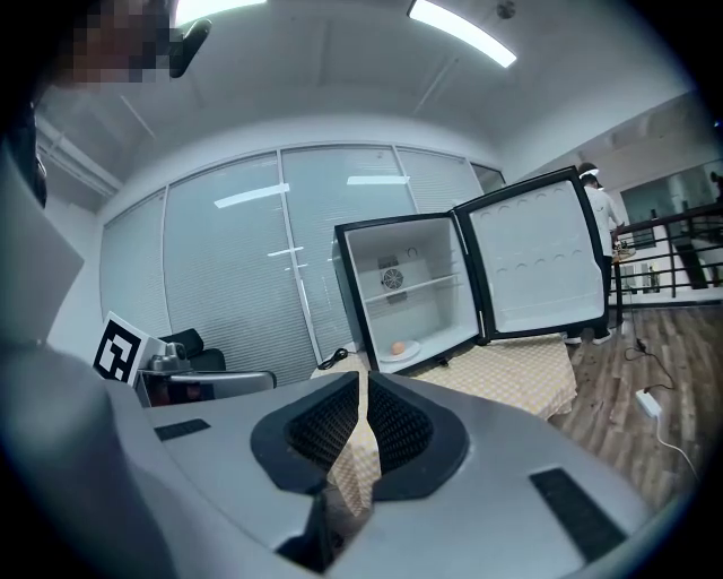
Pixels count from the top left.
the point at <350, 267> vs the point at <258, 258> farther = The point at <258, 258>
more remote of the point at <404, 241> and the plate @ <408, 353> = The point at <404, 241>
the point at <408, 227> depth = 54 cm
